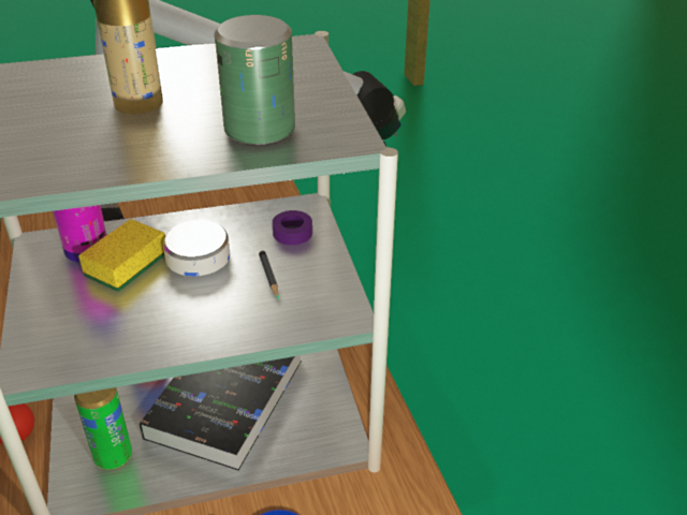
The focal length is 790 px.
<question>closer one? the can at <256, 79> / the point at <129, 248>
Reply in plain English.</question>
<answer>That would be the can at <256, 79>.</answer>
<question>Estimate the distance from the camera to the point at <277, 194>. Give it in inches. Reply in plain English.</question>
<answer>Close to 64.4in.</answer>
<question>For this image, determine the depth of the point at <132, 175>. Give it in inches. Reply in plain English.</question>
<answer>It's roughly 29.6in from the lens.</answer>
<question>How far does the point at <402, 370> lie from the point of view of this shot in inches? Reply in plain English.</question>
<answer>Approximately 84.7in.</answer>
